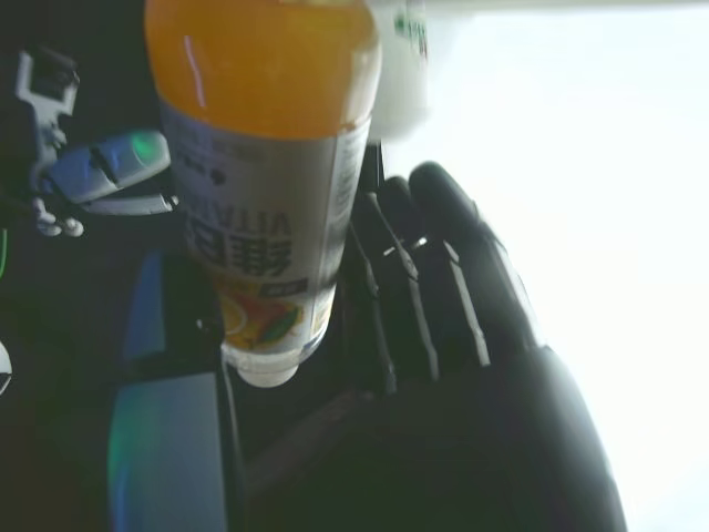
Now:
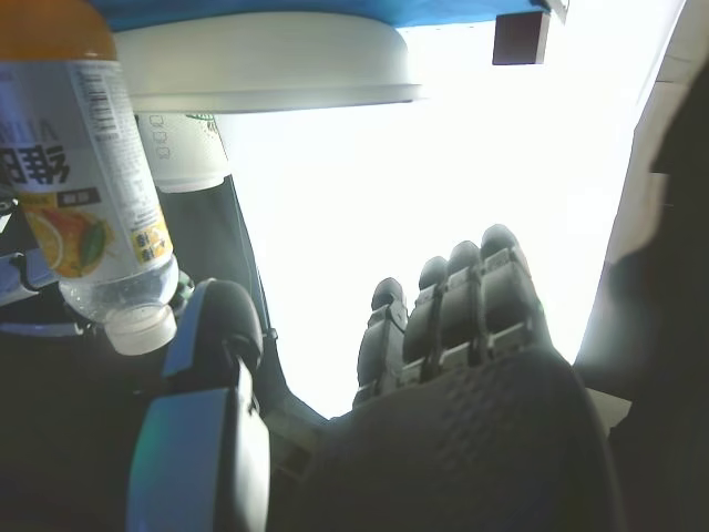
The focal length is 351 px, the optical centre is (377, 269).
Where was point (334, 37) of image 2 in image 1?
out of view
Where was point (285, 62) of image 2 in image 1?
out of view
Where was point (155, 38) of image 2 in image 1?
out of view
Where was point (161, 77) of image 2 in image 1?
out of view
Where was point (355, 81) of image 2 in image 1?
out of view
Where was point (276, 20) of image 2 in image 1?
out of view
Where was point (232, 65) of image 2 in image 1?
out of view
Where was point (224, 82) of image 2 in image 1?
out of view
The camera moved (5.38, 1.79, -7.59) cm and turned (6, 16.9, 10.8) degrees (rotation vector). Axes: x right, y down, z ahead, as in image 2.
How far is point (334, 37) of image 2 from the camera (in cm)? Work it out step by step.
Match in image 1: out of view, so can't triangulate
Estimated depth ≈ 18.8 cm
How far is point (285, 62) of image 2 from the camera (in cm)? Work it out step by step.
Match in image 1: out of view, so can't triangulate
Estimated depth ≈ 18.6 cm
